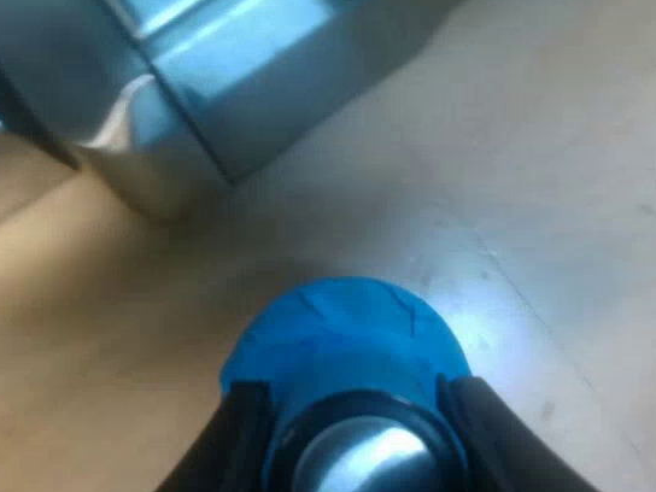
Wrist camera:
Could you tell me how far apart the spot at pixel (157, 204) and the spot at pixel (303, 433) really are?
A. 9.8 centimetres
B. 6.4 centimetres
A.
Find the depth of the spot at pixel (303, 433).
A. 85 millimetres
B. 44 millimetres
A.
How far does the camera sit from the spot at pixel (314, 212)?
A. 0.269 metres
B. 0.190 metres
B.
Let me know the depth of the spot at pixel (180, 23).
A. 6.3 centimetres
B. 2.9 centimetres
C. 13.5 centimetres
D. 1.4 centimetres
C.
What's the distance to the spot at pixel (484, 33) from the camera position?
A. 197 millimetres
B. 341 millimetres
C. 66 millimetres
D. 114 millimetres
A.
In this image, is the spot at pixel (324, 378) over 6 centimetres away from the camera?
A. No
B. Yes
B.
